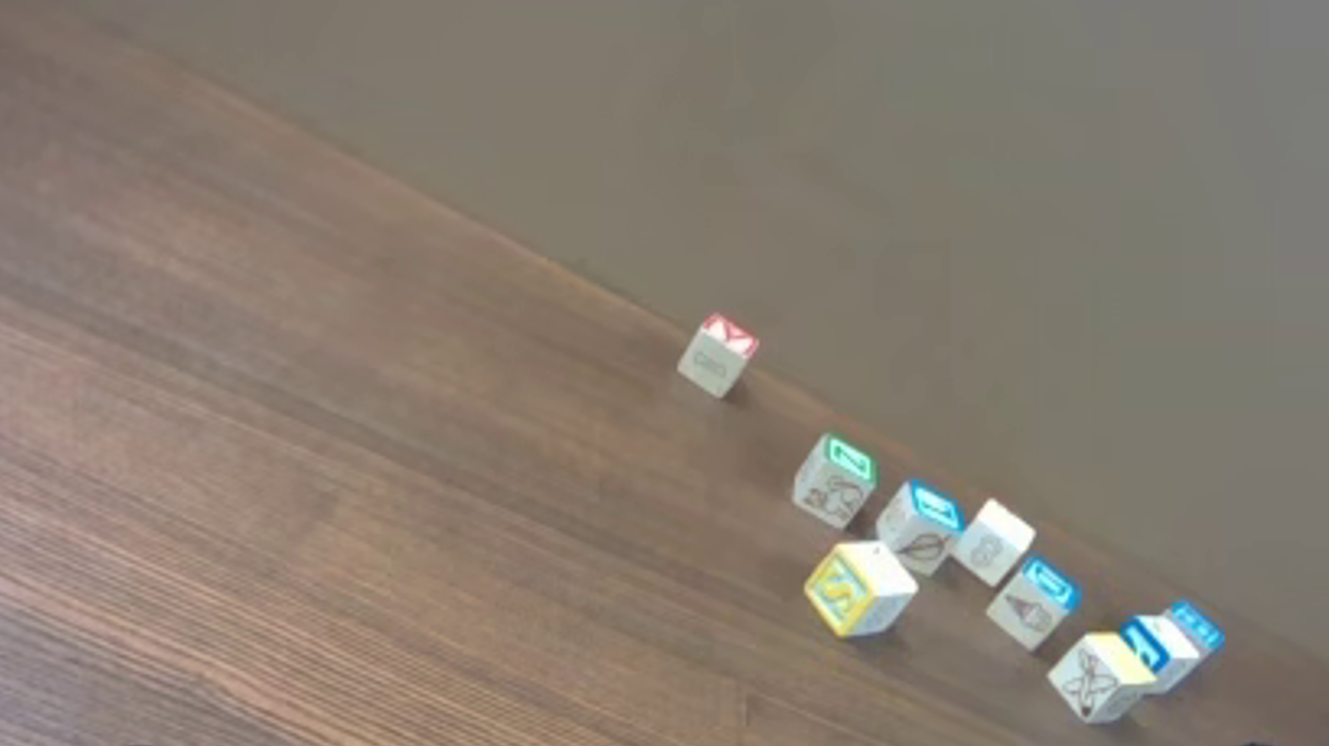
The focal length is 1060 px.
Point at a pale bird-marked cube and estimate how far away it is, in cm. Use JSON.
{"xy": [1099, 675], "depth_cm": 49.2}
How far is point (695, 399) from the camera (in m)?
0.560
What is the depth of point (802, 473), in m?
0.528
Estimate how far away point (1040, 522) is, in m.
0.663
